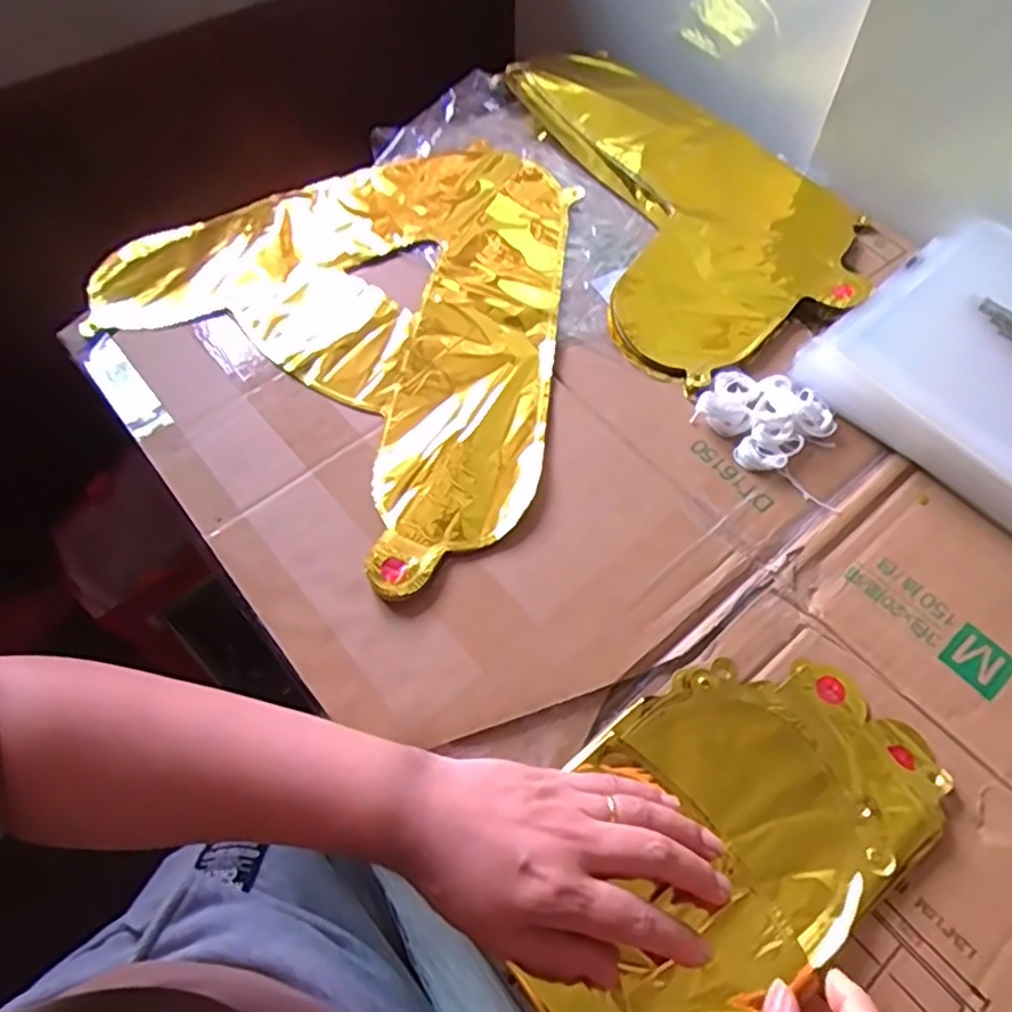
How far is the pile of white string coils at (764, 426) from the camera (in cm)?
48.2
